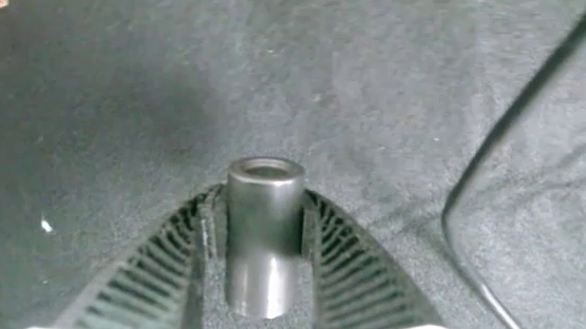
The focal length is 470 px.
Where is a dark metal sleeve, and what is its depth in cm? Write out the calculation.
Pixel: (264, 231)
Edges: (258, 317), (266, 158)
Apparent size = sqrt((266 - 258)**2 + (317 - 158)**2) = 159 px
True size ~ 4.1 cm
Distance from the camera = focal length * true size / apparent size = 470 * 4.1 / 159 = 12.1 cm
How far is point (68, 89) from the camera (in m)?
0.17
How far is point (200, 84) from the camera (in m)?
0.17
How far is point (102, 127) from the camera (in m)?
0.17
